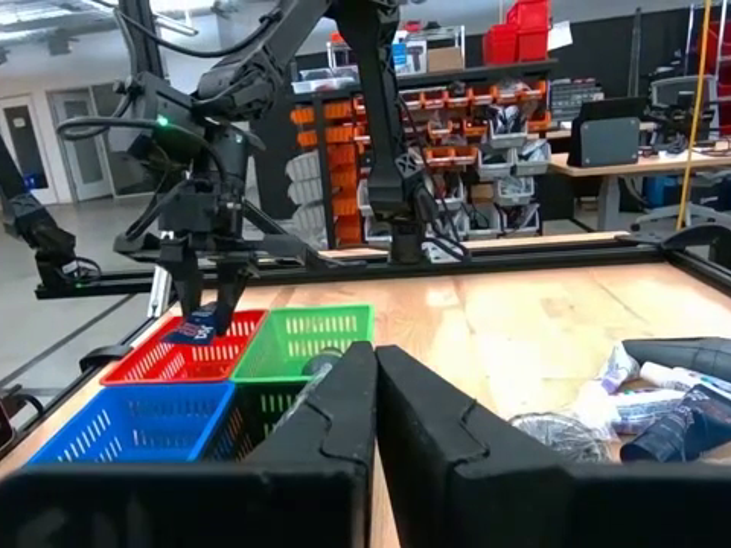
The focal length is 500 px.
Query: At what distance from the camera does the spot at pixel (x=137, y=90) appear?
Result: 0.414 m
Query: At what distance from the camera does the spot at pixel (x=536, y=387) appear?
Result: 0.453 m
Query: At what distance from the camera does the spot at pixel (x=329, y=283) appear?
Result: 0.763 m
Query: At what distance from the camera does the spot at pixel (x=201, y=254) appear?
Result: 0.460 m
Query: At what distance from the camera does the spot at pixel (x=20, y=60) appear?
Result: 3.953 m
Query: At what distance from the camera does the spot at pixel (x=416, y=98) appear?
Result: 2.151 m
